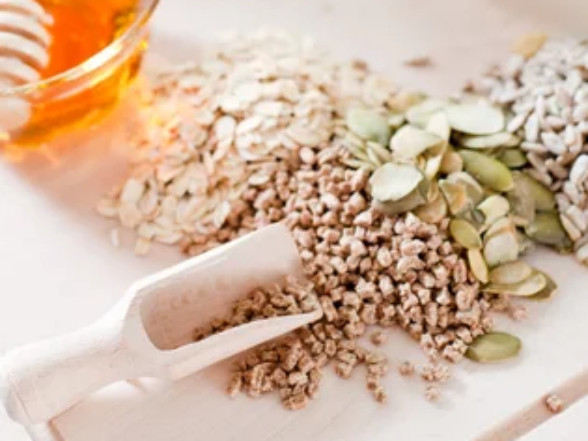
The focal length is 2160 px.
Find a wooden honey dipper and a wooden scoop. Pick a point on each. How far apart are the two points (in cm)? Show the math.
Wooden honey dipper: at (14, 14), depth ~ 58.4 cm
Wooden scoop: at (154, 327), depth ~ 55.4 cm
Difference in the image plane ~ 9.0 cm
Depth difference = 58.4 - 55.4 = 3.0 cm
Straight-line distance = sqrt(difference in the image plane**2 + depth difference**2) = sqrt(9.0**2 + 3.0**2) = 9.5 cm
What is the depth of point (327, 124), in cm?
58.6
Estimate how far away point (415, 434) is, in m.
0.539
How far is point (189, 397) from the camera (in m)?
0.550
